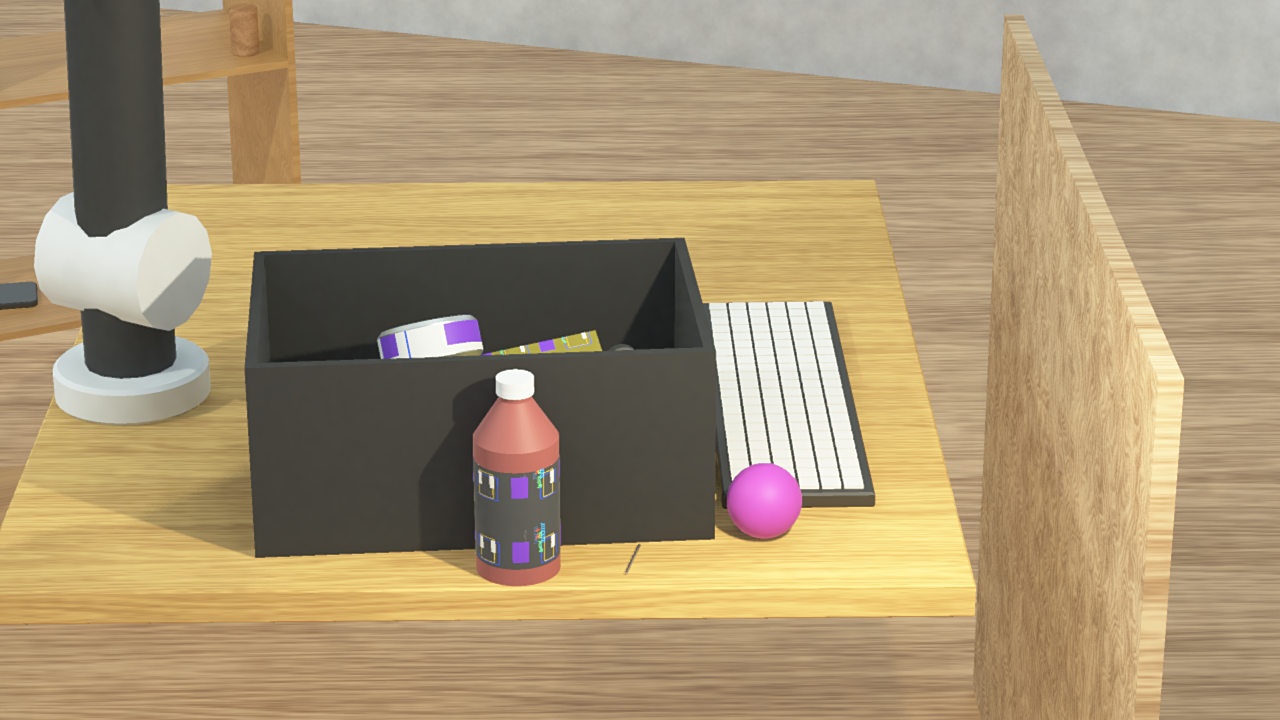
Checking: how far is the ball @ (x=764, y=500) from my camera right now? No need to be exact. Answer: 2.5 m.
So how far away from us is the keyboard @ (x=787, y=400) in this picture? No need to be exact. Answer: 2.8 m.
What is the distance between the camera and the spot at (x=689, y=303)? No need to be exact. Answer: 2.6 m.
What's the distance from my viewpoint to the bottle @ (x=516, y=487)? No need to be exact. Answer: 2.4 m.
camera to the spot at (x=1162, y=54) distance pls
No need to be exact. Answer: 5.5 m.
